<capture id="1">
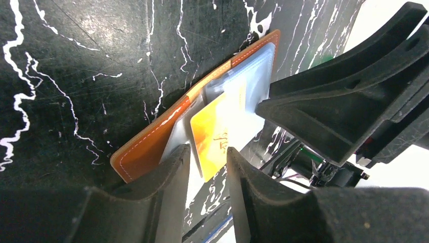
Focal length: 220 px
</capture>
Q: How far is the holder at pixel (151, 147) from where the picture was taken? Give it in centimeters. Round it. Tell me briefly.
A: 13 cm, roughly.
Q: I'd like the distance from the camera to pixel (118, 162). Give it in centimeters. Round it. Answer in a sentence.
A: The camera is 12 cm from pixel (118, 162).
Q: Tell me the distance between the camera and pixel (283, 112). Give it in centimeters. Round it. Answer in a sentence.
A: It's roughly 18 cm from the lens.
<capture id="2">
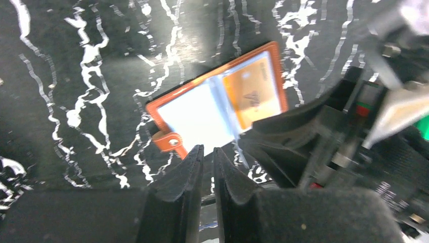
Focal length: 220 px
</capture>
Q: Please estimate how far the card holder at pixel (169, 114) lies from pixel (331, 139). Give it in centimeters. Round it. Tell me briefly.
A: Roughly 17 cm.
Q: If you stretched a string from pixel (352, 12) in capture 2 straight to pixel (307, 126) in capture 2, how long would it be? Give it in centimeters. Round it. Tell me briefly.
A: Somewhere around 18 cm.
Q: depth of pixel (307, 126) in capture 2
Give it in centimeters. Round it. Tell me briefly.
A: Roughly 16 cm from the viewpoint.
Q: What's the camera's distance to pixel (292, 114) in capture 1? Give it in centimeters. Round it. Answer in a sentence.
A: I'd estimate 18 cm.
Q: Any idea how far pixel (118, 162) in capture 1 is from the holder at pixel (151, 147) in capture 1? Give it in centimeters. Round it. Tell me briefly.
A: Looks like 2 cm.
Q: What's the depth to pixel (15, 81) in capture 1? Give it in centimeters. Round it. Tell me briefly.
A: Close to 7 cm.
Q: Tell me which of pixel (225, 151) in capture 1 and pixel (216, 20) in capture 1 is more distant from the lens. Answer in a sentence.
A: Pixel (225, 151) in capture 1 is more distant.
